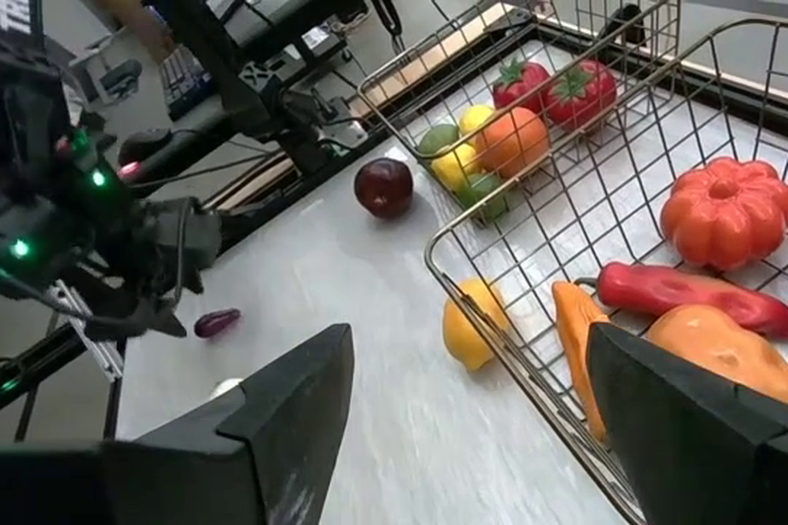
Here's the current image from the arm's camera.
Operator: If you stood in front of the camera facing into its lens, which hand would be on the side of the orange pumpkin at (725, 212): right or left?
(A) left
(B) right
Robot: A
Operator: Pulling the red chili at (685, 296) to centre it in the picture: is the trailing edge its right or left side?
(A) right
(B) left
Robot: A
